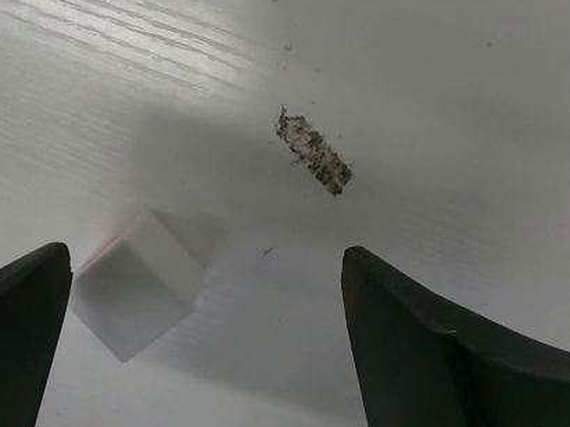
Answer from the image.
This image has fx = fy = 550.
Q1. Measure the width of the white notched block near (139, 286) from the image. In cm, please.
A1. 3.9 centimetres

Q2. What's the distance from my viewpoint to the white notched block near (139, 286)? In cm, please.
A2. 16.0 centimetres

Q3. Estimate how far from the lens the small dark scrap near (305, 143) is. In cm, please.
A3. 17.0 centimetres

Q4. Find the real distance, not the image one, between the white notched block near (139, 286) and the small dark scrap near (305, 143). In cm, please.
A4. 6.7 centimetres

